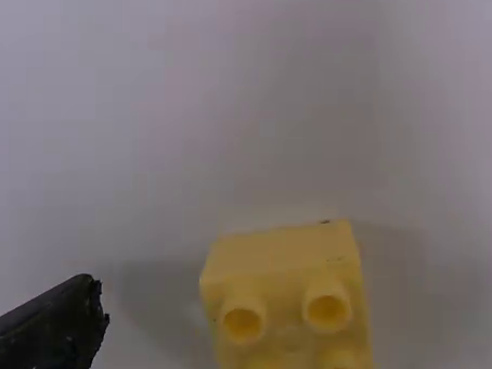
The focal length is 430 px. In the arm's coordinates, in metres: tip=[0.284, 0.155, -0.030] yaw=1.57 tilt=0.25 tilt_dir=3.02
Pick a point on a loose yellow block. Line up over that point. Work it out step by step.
Loose yellow block: pixel (281, 256)
Where the gripper would land: (307, 297)
Gap right in the image ≈ -0.005 m
Gap up in the image ≈ 0.014 m
Image right, in the arm's axes = (cos(yaw), sin(yaw)) = (cos(1.57), sin(1.57)) = (0.001, 1.000)
Image up, in the arm's axes = (-sin(yaw), cos(yaw)) = (-1.000, 0.001)
Move = gap right × image right + gap up × image up = -0.005 × (0.001, 1.000) + 0.014 × (-1.000, 0.001) = (-0.014, -0.005) m
Target = tip + move = (0.284, 0.155) + (-0.014, -0.005) = (0.270, 0.150) m
Distance to move = √((-0.014)² + (-0.005)²) = 0.015 m
Lined up already (within 0.02 m)? 0.015 < 0.02, so yes
